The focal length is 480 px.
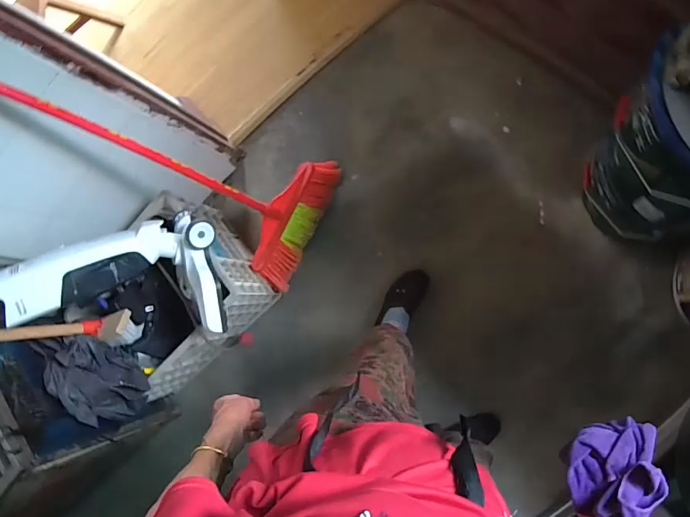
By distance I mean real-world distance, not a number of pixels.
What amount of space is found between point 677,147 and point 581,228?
1.954 ft

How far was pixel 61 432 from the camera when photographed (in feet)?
3.46

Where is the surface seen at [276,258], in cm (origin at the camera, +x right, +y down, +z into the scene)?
(-18.6, -0.1, 129.8)

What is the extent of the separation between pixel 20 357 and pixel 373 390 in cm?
100.4

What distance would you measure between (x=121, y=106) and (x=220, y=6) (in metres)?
0.76

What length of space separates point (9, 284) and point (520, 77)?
138.2 cm

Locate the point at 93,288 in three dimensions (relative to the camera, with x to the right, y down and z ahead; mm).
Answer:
(-536, 53, 923)

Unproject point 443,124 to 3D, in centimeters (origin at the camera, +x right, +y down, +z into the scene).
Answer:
(27.3, -38.2, 130.7)

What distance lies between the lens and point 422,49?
1331mm

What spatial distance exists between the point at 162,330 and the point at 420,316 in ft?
2.22

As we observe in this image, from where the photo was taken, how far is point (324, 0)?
4.642 feet

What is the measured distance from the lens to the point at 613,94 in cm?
104.5

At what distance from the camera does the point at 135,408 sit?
118.2 centimetres

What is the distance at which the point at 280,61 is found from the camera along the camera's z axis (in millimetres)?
1431

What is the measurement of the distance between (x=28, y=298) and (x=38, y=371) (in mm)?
335

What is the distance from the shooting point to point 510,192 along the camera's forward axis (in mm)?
1199

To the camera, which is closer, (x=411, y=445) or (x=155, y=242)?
(x=411, y=445)

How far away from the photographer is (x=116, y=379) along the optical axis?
1.10 metres

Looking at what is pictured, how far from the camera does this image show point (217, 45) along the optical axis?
148.7 centimetres
